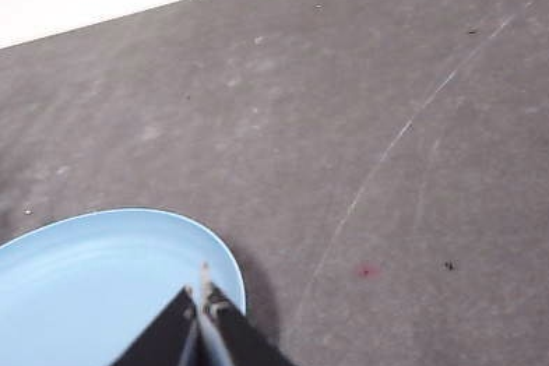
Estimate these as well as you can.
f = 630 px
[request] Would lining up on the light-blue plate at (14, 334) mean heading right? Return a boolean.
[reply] false
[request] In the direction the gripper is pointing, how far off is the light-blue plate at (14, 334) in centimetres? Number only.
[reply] 16.4
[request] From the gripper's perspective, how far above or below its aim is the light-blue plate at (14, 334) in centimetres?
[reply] 12.3 down
